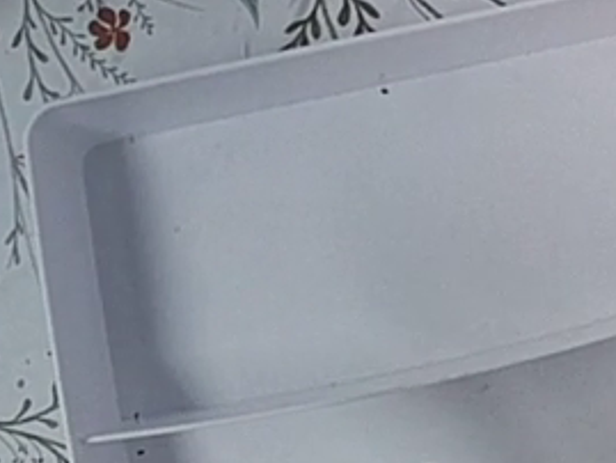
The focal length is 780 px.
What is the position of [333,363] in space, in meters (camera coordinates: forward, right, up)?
(0.203, 0.007, -0.034)

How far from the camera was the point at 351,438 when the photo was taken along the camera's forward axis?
200 mm

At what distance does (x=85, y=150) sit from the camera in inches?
8.21

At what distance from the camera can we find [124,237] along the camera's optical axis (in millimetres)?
209

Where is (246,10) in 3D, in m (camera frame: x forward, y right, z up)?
(0.217, -0.017, 0.063)

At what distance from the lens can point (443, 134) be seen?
0.684ft

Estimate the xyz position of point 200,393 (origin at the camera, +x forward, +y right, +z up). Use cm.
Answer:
(20.3, -2.8, -4.3)

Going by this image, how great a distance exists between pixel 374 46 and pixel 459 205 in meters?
0.047

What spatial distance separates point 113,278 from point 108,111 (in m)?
0.046

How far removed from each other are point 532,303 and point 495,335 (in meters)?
0.013

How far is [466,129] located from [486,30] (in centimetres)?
2.7

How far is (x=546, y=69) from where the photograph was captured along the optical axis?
0.209m

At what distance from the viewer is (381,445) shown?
199 millimetres

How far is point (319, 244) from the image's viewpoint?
0.677ft

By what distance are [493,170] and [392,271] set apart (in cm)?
3.8

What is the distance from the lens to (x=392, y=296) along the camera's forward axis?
0.668 feet

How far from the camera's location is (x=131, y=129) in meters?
0.209

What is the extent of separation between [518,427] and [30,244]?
0.468 ft
